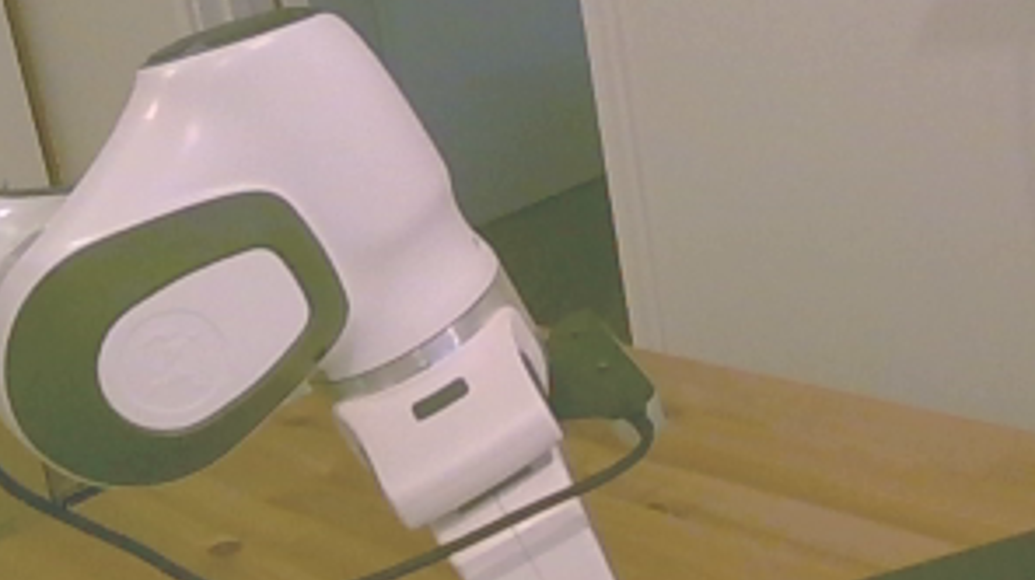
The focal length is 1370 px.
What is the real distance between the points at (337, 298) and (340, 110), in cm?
6.7
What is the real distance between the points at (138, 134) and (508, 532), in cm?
18.7
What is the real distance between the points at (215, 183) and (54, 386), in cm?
8.1
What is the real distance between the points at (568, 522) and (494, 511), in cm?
2.6
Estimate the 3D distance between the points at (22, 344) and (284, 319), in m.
0.079
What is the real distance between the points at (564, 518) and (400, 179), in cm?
13.4
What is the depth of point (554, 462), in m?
0.487
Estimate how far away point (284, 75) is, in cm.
47.6
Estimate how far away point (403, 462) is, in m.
0.478
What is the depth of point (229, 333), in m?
0.447
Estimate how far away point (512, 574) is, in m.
0.475
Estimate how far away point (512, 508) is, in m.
0.478
